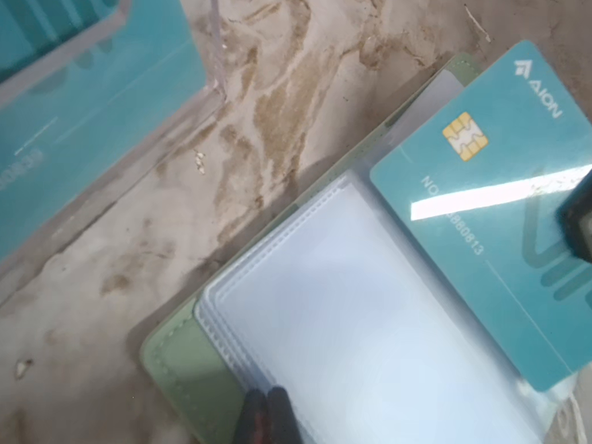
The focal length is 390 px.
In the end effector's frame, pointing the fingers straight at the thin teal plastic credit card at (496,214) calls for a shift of 6.7 cm to the right and 3.3 cm up.
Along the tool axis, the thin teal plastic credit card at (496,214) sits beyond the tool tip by 3.4 cm.
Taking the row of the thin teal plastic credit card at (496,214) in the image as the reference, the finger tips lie below it.
